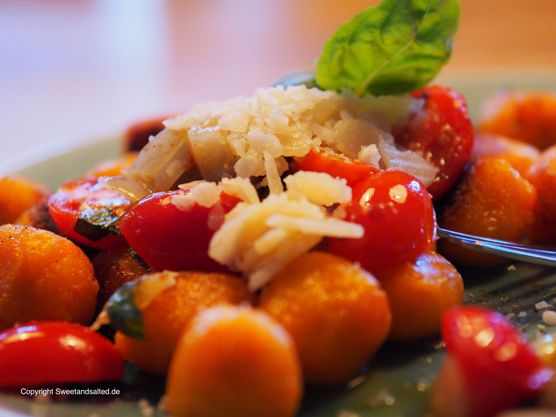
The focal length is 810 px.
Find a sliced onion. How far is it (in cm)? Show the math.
Location: (163, 161)
Opposite edges: (139, 182), (187, 137)
Apparent size = √((187 - 139)² + (182 - 137)²) = 66 px
Physical size ≈ 1.5 cm
Distance = focal length × physical size / apparent size = 810 × 1.5 / 66 = 18.4 cm
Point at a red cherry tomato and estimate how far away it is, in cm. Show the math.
Location: (173, 232)
Opposite edges: (118, 226), (212, 234)
Apparent size = √((212 - 118)² + (234 - 226)²) = 94 px
Physical size ≈ 1.9 cm
Distance = focal length × physical size / apparent size = 810 × 1.9 / 94 = 16.4 cm
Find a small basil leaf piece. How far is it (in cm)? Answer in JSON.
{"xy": [125, 311], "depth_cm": 14.6}
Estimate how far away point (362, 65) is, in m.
0.198
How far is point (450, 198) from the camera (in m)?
0.198
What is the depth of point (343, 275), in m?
0.144
